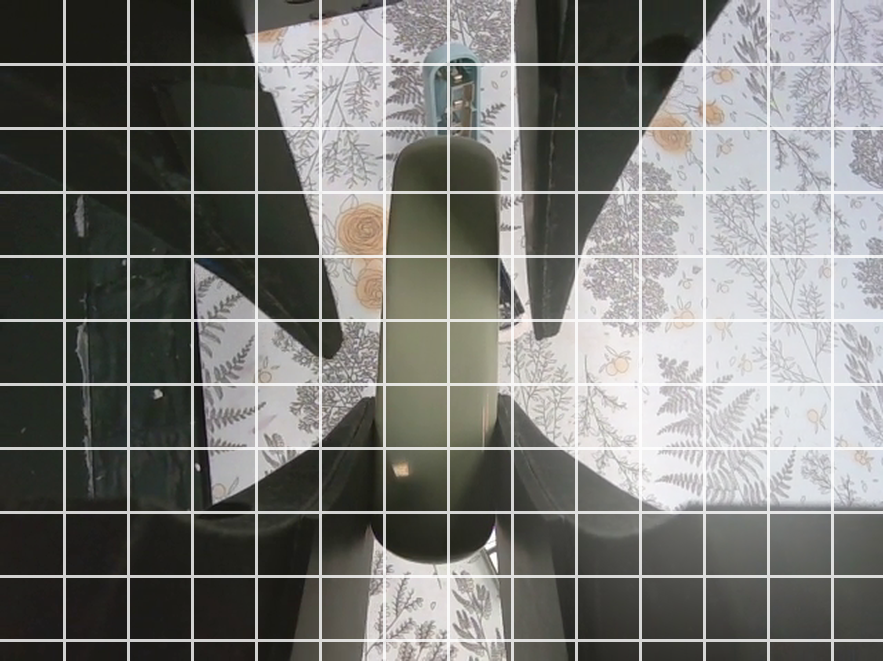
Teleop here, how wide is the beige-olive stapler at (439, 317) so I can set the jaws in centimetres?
2.7 centimeters.

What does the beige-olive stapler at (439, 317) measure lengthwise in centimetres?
10.1 centimeters.

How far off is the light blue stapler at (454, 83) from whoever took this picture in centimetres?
27.9 centimeters.

